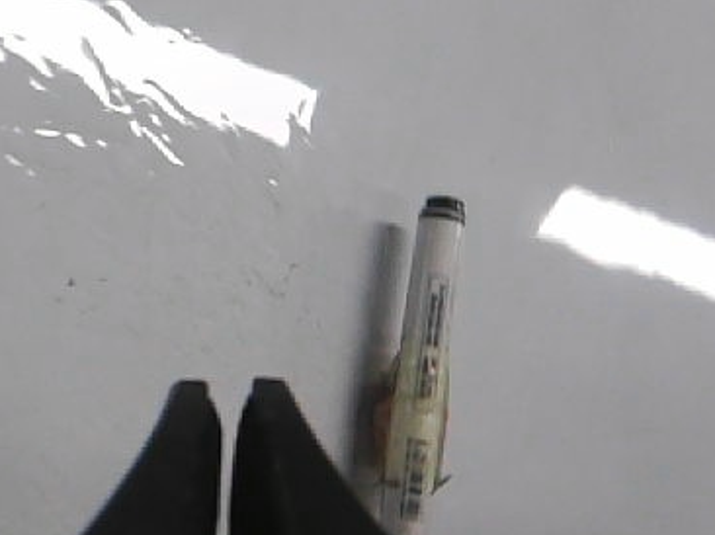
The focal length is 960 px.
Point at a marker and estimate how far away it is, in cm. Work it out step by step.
Position in the image: (420, 385)
Endpoints: (397, 374), (447, 378)
Span in the image = sqrt((447 - 397)**2 + (378 - 374)**2) = 50 px
Physical span ~ 1.6 cm
Depth = focal length * physical span / span in the image = 960 * 1.6 / 50 = 30.7 cm
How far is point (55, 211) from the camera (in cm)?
27.1
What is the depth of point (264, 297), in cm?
30.4
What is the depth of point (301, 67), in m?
0.325
